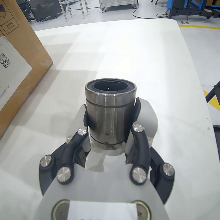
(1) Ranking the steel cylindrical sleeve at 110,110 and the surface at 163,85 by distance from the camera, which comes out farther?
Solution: surface at 163,85
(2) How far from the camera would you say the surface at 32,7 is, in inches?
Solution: 104.9
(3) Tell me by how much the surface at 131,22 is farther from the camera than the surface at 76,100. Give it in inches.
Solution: 5.4
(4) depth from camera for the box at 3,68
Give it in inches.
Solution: 6.0
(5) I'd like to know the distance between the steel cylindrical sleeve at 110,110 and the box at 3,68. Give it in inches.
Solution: 8.3
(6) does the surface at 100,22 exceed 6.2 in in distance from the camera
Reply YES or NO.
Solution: YES.
